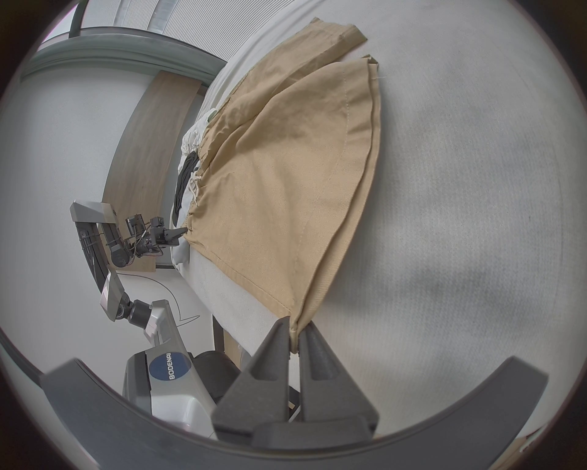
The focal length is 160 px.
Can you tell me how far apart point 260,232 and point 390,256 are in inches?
4.82

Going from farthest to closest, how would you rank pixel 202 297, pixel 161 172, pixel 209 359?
pixel 161 172 → pixel 202 297 → pixel 209 359

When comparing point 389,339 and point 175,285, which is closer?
point 389,339

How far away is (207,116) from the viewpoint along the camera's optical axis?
1.489 feet

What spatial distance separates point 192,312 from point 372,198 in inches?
53.30

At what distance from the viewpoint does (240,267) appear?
0.612ft

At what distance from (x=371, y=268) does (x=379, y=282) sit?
10mm

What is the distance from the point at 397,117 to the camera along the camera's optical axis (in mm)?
83

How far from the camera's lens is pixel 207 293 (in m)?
0.314

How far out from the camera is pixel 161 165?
2.586ft

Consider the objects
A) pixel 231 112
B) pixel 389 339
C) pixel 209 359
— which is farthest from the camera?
pixel 209 359

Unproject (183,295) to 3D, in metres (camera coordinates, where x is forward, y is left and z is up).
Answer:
(0.969, 0.790, -0.430)

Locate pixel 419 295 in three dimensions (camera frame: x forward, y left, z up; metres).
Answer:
(0.073, -0.073, -0.034)

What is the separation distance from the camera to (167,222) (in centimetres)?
84.9

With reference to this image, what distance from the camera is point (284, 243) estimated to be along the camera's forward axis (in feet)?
0.447

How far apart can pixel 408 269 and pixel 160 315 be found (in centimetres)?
59.1

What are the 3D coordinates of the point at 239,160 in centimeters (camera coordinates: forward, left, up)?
(20.7, 7.5, 10.7)

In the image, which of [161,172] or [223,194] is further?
[161,172]

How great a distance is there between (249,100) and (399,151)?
202mm

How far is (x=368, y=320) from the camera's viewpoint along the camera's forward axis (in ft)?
0.302

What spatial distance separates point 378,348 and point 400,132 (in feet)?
0.476

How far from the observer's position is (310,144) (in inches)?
4.82
